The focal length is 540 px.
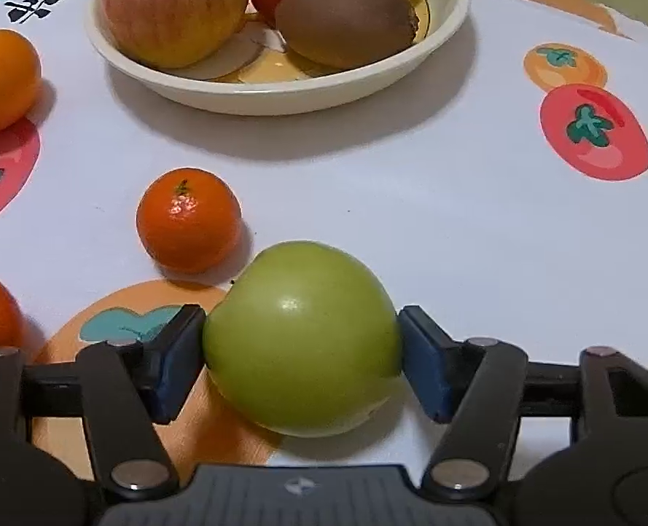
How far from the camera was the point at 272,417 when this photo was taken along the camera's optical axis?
126 mm

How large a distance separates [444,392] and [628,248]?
141mm

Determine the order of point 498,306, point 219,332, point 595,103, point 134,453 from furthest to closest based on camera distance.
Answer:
1. point 595,103
2. point 498,306
3. point 219,332
4. point 134,453

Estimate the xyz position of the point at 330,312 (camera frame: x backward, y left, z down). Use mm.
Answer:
(-121, -1, 11)

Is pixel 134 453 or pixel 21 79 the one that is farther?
pixel 21 79

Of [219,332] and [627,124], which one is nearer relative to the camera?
[219,332]

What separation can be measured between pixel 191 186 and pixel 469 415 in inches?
5.21

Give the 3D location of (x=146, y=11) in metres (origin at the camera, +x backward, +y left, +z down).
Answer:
(-0.199, 0.074, -0.103)

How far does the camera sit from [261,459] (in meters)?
0.163

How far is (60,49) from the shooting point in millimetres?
270

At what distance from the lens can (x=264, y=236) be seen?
0.205 metres

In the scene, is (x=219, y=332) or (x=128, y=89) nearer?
(x=219, y=332)

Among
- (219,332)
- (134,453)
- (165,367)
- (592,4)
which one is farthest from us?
(592,4)

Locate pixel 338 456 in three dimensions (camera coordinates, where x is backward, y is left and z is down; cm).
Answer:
(-16.3, -0.5, 6.1)

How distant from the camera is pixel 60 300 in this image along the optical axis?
190mm

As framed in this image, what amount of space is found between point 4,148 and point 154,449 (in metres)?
0.227

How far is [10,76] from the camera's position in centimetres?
21.2

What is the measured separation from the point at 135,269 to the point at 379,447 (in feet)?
0.360

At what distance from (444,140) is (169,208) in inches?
4.76

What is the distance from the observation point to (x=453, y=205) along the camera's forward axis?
0.210 meters

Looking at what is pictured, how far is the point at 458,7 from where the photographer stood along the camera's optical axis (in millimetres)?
224

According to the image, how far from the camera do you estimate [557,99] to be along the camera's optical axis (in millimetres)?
241

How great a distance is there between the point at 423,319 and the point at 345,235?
8.1 centimetres
